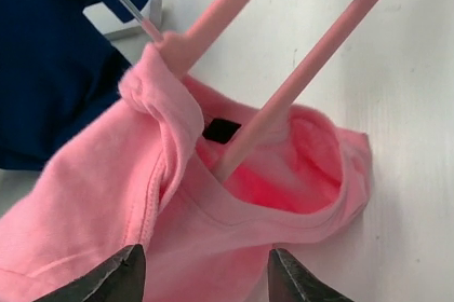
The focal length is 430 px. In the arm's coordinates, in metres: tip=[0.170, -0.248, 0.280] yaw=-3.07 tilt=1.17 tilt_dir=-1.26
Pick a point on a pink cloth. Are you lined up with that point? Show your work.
Pink cloth: at (133, 179)
Going straight down, the gripper lands at: (368, 287)
Error right in the picture ≈ -0.034 m
Error up in the picture ≈ 0.033 m
Picture right, in the arm's axes = (cos(yaw), sin(yaw)) = (cos(-3.07), sin(-3.07)) = (-0.997, -0.072)
Picture up, in the arm's axes = (-sin(yaw), cos(yaw)) = (0.072, -0.997)
Move = error right × picture right + error up × picture up = -0.034 × (-0.997, -0.072) + 0.033 × (0.072, -0.997) = (0.036, -0.030) m
New position = tip + move = (0.170, -0.248) + (0.036, -0.030) = (0.206, -0.278) m
Distance to move = √(0.036² + (-0.030)²) = 0.047 m
Lined up (within 0.02 m)? 0.047 ≥ 0.02, so no
